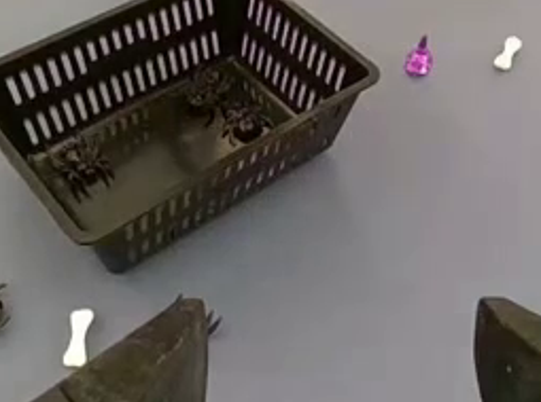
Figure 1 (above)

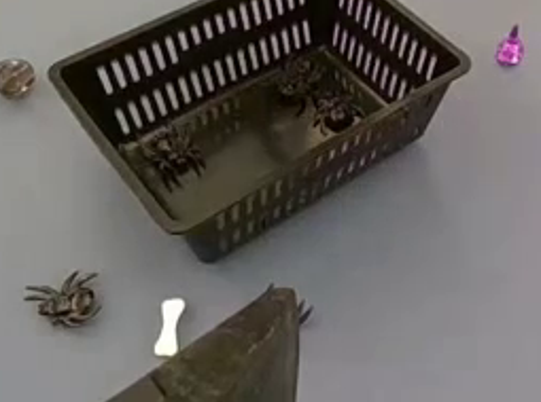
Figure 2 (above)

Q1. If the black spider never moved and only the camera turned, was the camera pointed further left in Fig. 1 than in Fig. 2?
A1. no

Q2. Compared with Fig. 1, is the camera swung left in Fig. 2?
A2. yes

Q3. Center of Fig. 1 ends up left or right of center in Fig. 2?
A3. right

